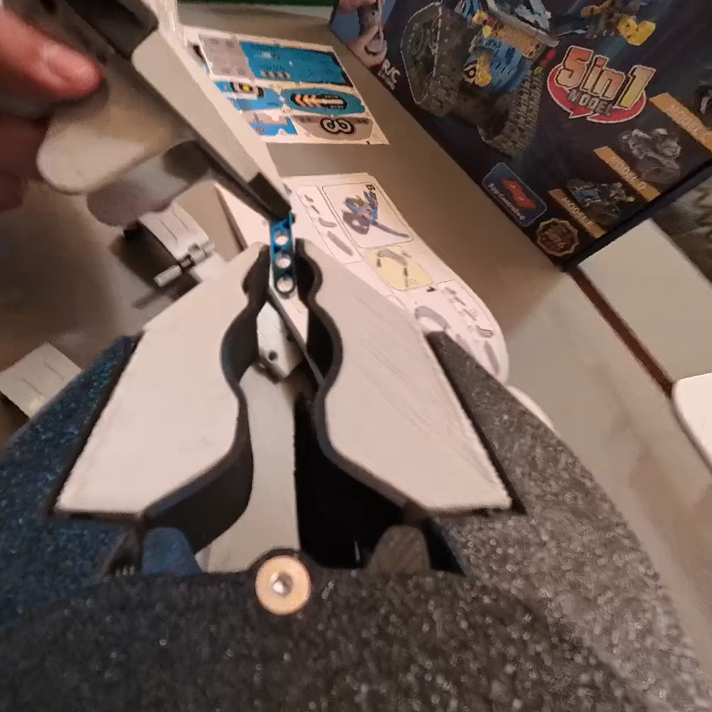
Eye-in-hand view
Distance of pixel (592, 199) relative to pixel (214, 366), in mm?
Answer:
343 mm
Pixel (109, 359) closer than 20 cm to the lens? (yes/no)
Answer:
Yes
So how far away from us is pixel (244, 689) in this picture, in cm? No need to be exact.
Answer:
5 cm
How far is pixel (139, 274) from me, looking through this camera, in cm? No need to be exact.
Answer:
22 cm
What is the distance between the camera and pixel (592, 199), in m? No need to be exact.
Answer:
0.34 m
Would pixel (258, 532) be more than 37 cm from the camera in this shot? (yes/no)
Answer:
No
